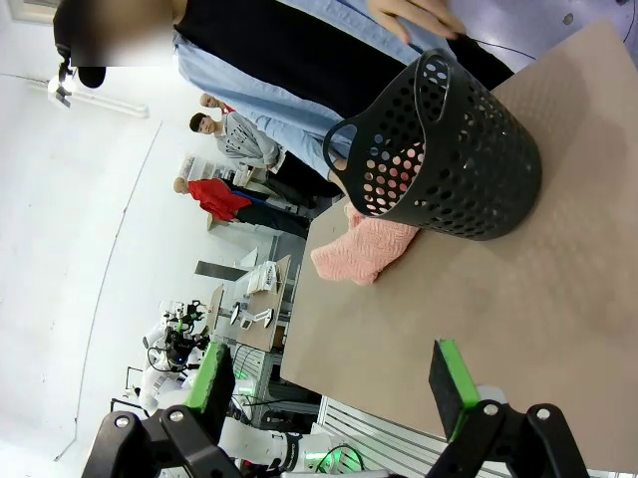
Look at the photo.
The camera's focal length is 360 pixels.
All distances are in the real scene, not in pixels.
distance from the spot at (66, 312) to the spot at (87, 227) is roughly 118cm
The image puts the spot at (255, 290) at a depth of 253cm.
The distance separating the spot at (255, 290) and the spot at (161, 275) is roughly 266cm.
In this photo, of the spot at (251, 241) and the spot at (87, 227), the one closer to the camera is the spot at (87, 227).
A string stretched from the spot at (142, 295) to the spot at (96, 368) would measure 122cm.
